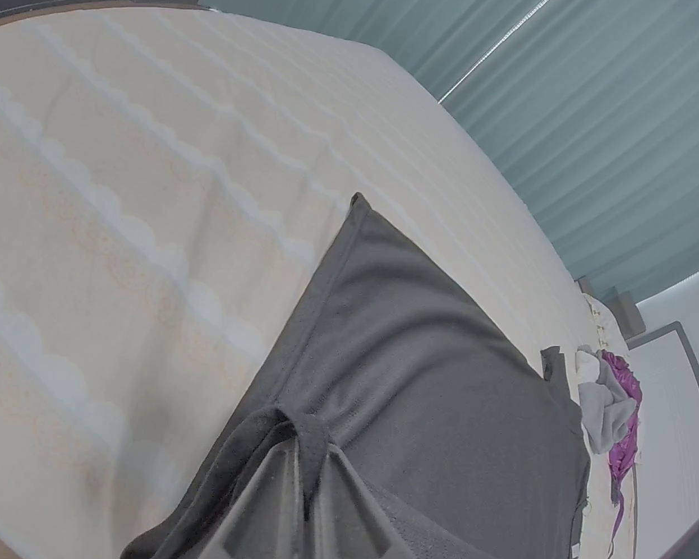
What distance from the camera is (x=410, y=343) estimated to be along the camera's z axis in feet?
0.737

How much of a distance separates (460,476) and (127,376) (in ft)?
0.794

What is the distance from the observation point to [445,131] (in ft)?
2.550

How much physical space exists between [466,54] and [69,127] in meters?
1.645

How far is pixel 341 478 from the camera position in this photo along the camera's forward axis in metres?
0.065

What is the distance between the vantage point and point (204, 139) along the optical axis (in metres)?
0.195

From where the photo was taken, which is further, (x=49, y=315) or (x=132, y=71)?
(x=132, y=71)

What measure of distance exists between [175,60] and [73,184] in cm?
20.4

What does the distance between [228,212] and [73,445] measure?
0.509 ft

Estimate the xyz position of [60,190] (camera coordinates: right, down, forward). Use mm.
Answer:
(-155, -53, 109)

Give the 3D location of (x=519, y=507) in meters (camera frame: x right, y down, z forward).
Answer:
(0.181, 0.223, 0.224)

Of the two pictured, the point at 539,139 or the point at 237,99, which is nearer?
the point at 237,99

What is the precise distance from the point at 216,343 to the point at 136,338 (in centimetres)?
4.0

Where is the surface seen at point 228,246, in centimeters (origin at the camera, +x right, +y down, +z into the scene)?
(-7.3, -2.0, 16.5)

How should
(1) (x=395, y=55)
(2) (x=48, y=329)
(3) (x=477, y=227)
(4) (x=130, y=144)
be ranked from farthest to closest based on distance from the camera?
(1) (x=395, y=55) → (3) (x=477, y=227) → (4) (x=130, y=144) → (2) (x=48, y=329)

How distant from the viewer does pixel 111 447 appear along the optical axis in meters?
0.083

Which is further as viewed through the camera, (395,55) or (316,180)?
(395,55)

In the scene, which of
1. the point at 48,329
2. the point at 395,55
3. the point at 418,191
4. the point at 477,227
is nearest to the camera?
the point at 48,329

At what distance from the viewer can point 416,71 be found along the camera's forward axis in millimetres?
1315

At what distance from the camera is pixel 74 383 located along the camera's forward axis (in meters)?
0.084

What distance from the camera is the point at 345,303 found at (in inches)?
7.82

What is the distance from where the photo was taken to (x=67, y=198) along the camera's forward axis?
0.364ft

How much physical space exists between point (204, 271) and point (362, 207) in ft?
0.526
